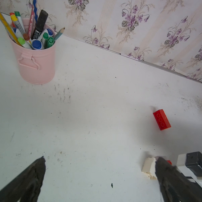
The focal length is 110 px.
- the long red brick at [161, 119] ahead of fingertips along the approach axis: 26.9 centimetres
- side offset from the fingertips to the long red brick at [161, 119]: right: 21.9 centimetres
